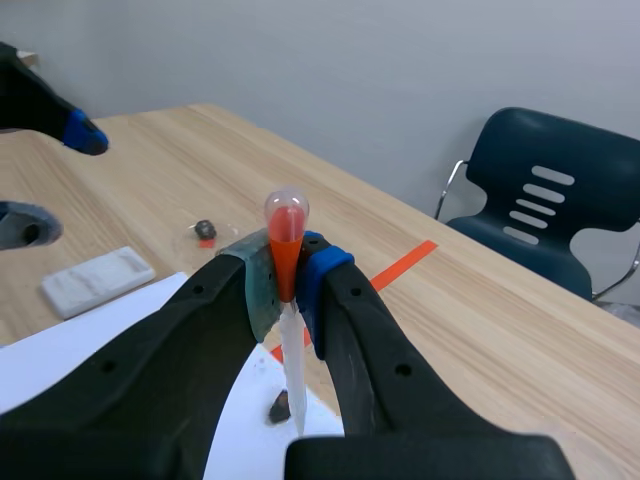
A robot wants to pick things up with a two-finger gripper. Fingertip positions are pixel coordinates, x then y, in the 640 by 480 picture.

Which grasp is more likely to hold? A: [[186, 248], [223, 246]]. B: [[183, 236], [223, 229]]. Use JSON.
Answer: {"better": "B", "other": "misses"}

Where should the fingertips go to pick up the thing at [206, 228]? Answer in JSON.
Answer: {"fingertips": [[186, 235], [222, 234]]}

